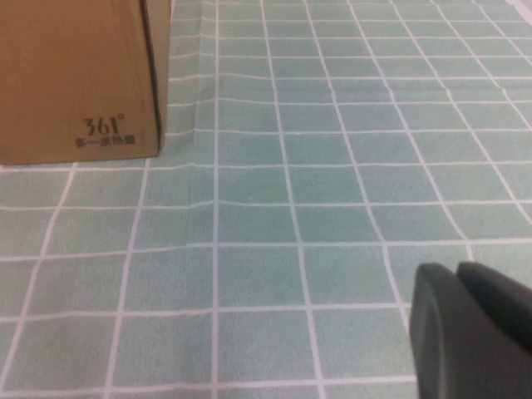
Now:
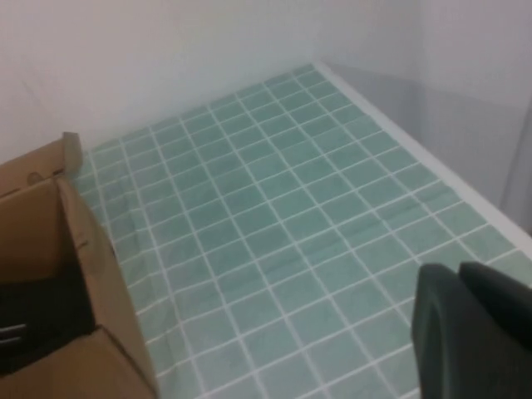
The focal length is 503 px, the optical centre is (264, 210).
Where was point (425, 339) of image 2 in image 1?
on the gripper
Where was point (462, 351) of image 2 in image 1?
on the gripper
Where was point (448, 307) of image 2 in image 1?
on the gripper
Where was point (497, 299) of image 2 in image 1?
on the gripper
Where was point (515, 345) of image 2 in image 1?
on the gripper
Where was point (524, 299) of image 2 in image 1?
on the gripper
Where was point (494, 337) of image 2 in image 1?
on the gripper
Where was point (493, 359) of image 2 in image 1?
on the gripper
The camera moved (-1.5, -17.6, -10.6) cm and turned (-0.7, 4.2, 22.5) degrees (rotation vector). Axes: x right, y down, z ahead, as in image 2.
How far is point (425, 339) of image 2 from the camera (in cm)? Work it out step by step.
In image 1: it moves with the camera, so can't triangulate
Depth ~ 10.8 cm
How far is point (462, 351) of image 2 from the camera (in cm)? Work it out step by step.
In image 1: it moves with the camera, so can't triangulate
Depth ~ 5.3 cm
